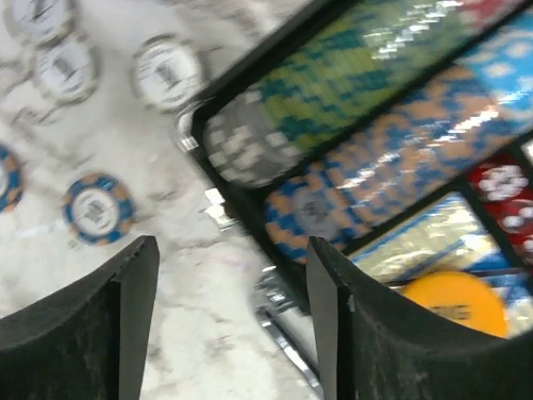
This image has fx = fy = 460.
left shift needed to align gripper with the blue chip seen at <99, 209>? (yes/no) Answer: yes
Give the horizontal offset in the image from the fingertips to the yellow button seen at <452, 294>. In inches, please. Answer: Just about 3.6 inches right.
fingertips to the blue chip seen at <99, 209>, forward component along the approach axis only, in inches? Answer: 3.0 inches from the fingertips.
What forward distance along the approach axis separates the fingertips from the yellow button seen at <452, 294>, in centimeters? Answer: The yellow button seen at <452, 294> is 1.1 centimeters ahead.
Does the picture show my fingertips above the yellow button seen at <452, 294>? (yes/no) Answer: Yes.
